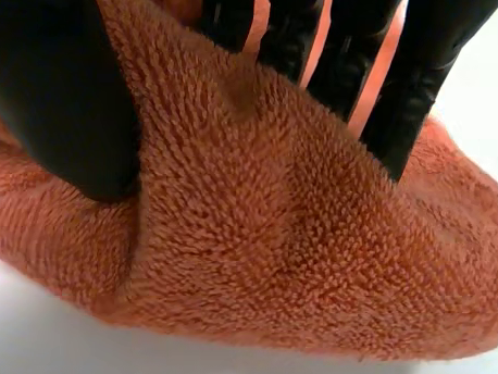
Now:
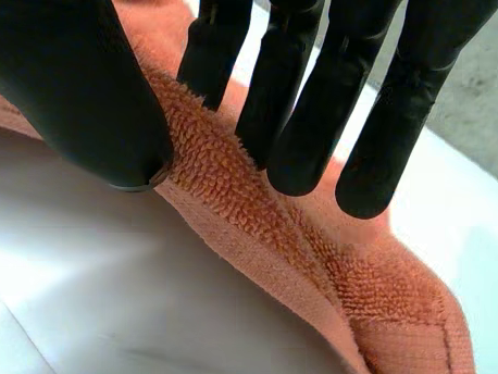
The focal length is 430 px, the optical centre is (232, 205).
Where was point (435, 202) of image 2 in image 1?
out of view
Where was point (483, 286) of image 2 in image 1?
out of view
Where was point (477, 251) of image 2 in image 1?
out of view
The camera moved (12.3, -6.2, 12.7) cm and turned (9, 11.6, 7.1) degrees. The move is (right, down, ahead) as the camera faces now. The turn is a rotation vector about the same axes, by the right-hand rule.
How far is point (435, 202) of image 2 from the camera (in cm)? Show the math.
In image 1: out of view, so can't triangulate
Depth ~ 38.2 cm
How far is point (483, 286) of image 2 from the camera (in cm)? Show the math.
In image 1: out of view, so can't triangulate
Depth ~ 30.7 cm
